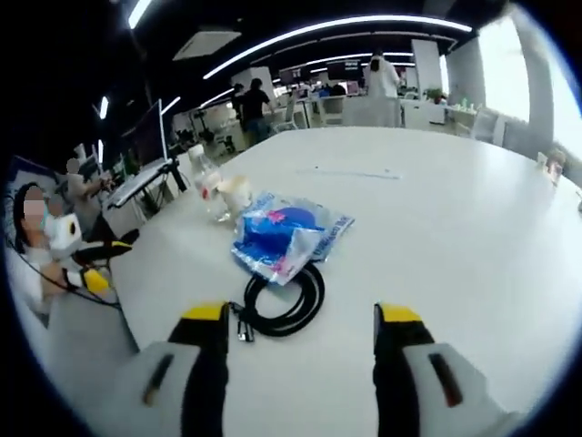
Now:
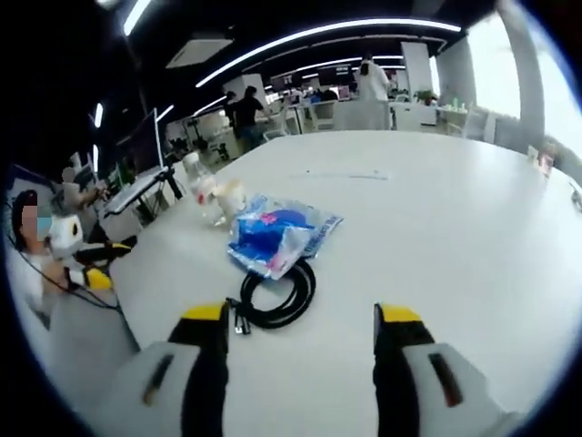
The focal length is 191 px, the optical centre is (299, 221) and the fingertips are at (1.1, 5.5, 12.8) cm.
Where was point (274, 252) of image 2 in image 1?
[281, 255]
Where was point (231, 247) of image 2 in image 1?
[235, 246]
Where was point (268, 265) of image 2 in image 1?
[275, 268]
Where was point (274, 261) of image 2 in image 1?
[281, 265]
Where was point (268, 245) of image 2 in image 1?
[275, 247]
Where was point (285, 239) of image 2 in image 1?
[293, 242]
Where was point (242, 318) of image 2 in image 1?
[245, 324]
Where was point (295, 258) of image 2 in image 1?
[303, 261]
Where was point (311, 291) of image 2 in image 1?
[319, 298]
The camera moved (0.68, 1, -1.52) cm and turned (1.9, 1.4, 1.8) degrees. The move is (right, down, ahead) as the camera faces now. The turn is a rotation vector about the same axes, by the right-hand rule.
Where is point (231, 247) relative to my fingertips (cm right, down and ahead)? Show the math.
Match in image 1: (235, 246)
Lens distortion: small
Corrected for the turn = (235, 246) rotated by (-1.9, -1.4, -1.8) degrees = (230, 255)
Shift in y = 255 - 247 = 8 px, too small to triangulate
Estimated depth ≈ 32.0 cm
Right of the camera ≈ -12.0 cm
Down from the camera ≈ 4.5 cm
Offset = (right, down, depth) - fingertips = (-12.0, 4.5, 32.0) - (1.1, 5.5, 12.8) = (-13.1, -1.0, 19.2) cm
Between the fingers? no
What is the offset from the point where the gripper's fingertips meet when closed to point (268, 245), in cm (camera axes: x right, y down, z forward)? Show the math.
Match in image 1: (275, 247)
Lens distortion: small
Corrected for the turn = (275, 247) rotated by (-1.9, -1.4, -1.8) degrees = (271, 254)
Shift in y = 254 - 245 = 9 px, too small to triangulate
Estimated depth ≈ 28.0 cm
Right of the camera = (x - centre x) * depth / focal length = (268 - 299) * 28.0 / 191 = -4.5 cm
Down from the camera = (y - centre y) * depth / focal length = (245 - 221) * 28.0 / 191 = 3.5 cm
Offset = (right, down, depth) - fingertips = (-4.5, 3.5, 28.0) - (1.1, 5.5, 12.8) = (-5.6, -2.0, 15.2) cm
Between the fingers? no
